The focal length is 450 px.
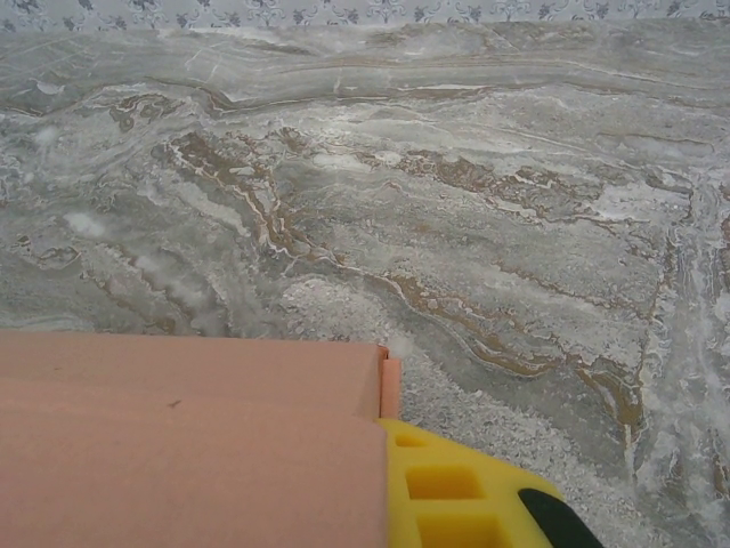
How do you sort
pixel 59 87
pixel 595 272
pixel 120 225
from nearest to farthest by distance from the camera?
1. pixel 595 272
2. pixel 120 225
3. pixel 59 87

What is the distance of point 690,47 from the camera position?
0.35 meters

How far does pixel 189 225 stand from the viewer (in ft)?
0.84

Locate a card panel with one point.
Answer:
(193, 458)

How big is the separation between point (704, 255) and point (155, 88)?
38.8 cm

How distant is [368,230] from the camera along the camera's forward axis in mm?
248

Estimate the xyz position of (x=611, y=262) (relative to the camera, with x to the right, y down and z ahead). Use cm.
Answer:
(12.6, -0.6, 22.7)

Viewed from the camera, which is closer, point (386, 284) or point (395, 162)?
point (386, 284)

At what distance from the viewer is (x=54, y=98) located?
34.9 cm

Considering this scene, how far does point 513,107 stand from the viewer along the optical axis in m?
0.31

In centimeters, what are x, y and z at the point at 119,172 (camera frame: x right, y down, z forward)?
(-16.2, -6.6, 28.9)

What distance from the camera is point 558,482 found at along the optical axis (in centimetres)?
16.6

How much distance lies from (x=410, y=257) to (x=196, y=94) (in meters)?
0.23

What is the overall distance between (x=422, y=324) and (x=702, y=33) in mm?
370

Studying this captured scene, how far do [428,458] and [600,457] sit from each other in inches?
5.20

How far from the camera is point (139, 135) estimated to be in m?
0.31

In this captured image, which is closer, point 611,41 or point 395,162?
point 395,162

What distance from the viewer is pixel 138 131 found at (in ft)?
1.04
